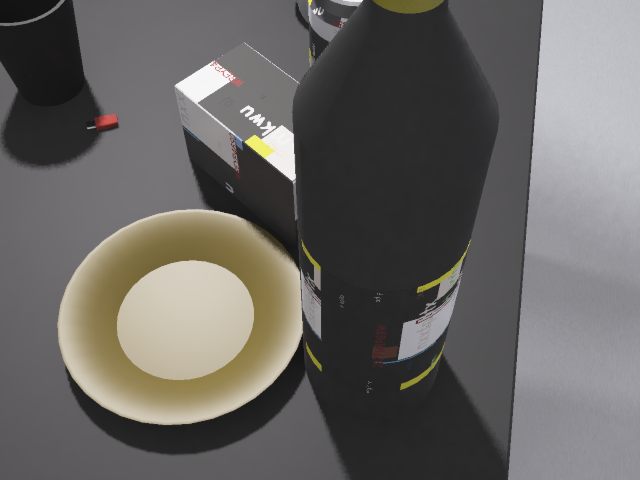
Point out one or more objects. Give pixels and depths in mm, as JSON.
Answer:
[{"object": "plug", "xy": [103, 122], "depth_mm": 655}, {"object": "box", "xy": [245, 133], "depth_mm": 550}]

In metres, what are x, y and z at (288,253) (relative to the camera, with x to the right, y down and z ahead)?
(-0.022, 0.009, 0.567)

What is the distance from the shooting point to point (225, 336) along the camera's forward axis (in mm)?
544

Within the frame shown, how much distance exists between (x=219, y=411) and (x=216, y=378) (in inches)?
1.13

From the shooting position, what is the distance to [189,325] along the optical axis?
0.549m

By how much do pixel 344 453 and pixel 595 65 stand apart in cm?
168.0

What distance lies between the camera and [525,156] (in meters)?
0.638

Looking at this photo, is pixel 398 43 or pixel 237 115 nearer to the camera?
pixel 398 43

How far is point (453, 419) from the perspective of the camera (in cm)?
51.4

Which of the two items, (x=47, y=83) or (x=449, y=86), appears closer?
(x=449, y=86)

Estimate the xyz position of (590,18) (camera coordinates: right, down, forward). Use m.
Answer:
(0.678, -0.555, 2.051)

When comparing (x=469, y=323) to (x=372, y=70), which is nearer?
(x=372, y=70)

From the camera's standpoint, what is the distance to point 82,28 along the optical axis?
0.727 m

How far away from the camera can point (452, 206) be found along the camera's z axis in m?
0.344

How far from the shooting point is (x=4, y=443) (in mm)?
507

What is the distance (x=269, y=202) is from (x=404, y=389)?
168mm

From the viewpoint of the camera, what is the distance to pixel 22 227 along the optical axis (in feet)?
1.975
